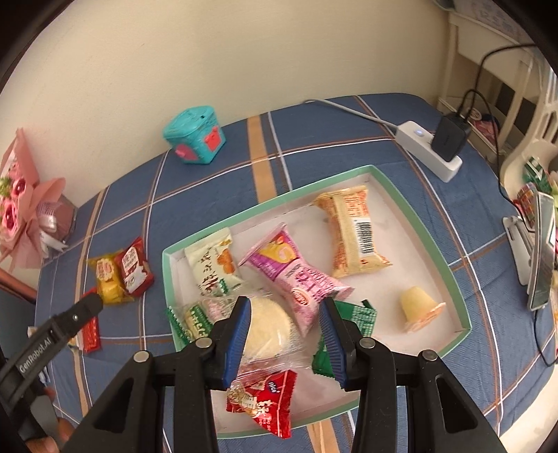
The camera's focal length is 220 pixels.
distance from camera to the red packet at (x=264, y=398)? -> 0.135 m
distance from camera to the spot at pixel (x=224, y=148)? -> 0.373 m
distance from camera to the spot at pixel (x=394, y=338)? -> 0.176 m
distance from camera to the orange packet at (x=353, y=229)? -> 0.200 m
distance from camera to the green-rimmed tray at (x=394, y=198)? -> 0.235 m
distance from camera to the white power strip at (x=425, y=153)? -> 0.264 m
